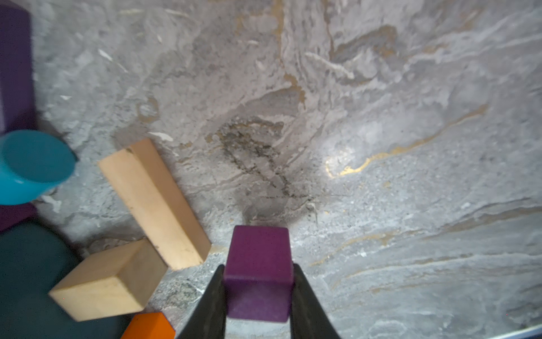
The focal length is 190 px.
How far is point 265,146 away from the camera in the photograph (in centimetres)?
9.9

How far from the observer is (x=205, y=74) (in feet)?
0.29

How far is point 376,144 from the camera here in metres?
0.09

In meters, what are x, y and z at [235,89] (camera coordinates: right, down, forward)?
(-0.012, -0.034, 0.090)

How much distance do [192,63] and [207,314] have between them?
0.10 metres

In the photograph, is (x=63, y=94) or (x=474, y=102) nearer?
(x=474, y=102)

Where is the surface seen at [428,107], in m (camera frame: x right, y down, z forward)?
(0.074, -0.024, 0.083)

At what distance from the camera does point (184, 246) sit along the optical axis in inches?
4.41

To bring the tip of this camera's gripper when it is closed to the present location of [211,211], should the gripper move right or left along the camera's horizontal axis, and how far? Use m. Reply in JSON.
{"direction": "left", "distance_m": 0.031}

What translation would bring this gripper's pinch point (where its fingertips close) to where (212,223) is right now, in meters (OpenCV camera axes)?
(-0.031, -0.017, 0.027)

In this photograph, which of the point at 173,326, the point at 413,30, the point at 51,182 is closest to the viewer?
the point at 413,30

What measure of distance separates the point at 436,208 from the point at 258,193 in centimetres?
9.5

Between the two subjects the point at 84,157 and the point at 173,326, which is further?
the point at 173,326

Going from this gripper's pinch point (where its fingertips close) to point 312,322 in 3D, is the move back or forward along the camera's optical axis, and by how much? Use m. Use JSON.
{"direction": "back", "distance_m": 0.035}

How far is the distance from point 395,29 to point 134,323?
255 millimetres

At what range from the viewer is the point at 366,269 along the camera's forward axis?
12.1 cm

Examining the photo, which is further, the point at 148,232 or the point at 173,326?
the point at 173,326

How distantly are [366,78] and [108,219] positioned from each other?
0.17m

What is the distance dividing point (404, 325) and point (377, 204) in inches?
3.94

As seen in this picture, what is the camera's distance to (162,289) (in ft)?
0.51

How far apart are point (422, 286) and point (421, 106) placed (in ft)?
0.35

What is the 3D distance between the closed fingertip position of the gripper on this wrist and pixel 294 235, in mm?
33

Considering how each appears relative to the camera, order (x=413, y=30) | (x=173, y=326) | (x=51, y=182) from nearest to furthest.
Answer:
(x=413, y=30)
(x=51, y=182)
(x=173, y=326)

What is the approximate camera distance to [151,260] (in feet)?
0.43

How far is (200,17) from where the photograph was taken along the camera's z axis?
8.1 centimetres

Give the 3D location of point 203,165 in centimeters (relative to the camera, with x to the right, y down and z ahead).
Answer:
(-3.2, 0.0, 10.7)

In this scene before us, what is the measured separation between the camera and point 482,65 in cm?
7.6
